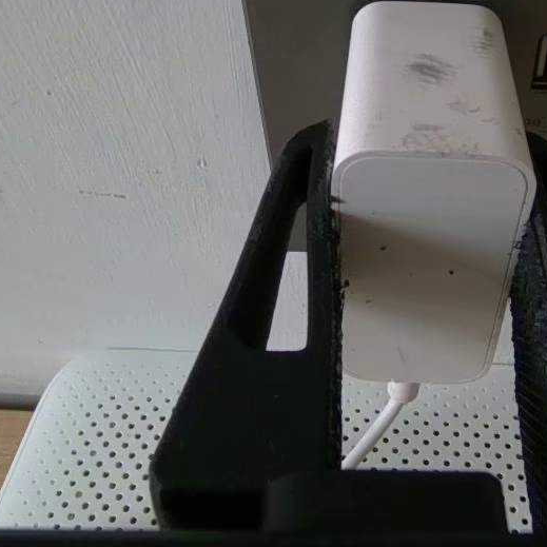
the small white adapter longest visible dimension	3 inches
